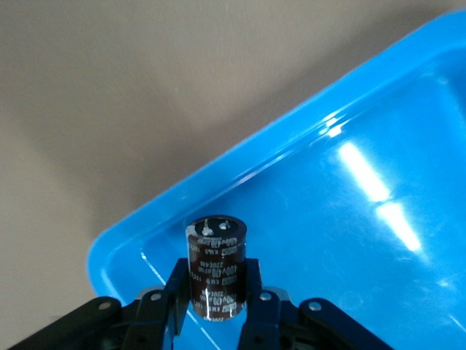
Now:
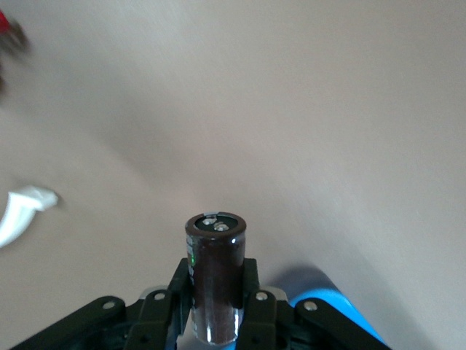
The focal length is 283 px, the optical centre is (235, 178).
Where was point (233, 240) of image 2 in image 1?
moved
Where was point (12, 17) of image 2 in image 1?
out of view
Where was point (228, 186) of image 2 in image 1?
out of view
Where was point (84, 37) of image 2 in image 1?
out of view
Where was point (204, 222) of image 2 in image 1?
moved
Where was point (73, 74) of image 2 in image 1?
out of view
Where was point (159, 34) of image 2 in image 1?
out of view
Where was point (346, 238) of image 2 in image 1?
out of view
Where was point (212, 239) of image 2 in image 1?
moved
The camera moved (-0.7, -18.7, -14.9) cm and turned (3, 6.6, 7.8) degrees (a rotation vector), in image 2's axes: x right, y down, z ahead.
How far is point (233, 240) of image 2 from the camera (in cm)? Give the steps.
Match in image 1: it moved, so can't triangulate
Depth by eye ≈ 13.1 cm
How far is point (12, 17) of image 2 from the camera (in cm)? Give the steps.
Match in image 1: out of view, so can't triangulate
Depth by eye ≈ 23.7 cm
